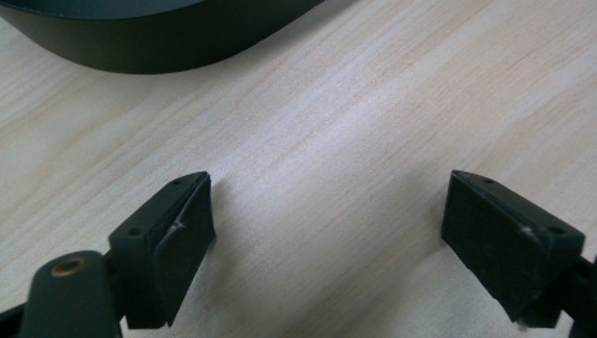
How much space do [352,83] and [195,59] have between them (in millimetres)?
58

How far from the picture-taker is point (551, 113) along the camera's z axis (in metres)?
0.113

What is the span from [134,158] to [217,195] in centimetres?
3.3

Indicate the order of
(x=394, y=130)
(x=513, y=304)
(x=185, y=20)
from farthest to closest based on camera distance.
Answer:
(x=394, y=130), (x=185, y=20), (x=513, y=304)

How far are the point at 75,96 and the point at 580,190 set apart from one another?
0.185 meters

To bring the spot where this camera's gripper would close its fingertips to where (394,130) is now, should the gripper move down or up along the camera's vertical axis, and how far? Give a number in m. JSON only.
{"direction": "up", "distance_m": 0.022}

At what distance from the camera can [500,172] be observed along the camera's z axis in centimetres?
10.8

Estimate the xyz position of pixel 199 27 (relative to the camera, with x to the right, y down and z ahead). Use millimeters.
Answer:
(-31, -44, 95)

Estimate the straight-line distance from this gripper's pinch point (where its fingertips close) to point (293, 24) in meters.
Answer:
0.065

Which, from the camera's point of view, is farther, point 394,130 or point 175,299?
point 394,130

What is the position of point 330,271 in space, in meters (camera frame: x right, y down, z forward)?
(0.010, 0.034, 0.101)

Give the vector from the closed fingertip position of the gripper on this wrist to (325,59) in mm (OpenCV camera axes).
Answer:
(1, -49, 2)

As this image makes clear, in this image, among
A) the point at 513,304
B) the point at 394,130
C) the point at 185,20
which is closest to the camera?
the point at 513,304

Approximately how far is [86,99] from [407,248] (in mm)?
126

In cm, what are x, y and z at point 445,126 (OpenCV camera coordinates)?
(5.4, -1.6, 11.1)

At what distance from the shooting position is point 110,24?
8.6cm

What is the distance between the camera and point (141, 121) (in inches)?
4.33

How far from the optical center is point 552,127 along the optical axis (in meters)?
0.112

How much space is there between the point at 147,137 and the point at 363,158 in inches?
3.06

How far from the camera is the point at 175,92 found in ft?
0.369

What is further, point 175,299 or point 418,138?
point 418,138

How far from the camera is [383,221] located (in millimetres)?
104

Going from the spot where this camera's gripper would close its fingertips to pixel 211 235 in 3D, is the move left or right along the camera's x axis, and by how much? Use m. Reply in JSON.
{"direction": "left", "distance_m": 0.038}

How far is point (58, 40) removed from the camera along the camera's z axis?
97mm

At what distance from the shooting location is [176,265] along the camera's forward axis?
69 millimetres

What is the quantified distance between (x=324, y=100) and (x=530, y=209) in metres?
0.070
